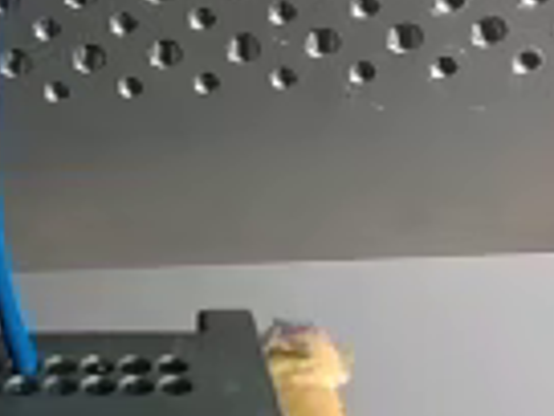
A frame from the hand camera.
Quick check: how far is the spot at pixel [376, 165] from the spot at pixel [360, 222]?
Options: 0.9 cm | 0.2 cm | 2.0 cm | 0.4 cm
2.0 cm
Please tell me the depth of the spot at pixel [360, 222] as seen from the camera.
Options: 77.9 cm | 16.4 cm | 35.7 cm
35.7 cm
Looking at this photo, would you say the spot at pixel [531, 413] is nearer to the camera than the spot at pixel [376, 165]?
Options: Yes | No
No
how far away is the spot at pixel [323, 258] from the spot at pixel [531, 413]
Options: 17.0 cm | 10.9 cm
10.9 cm
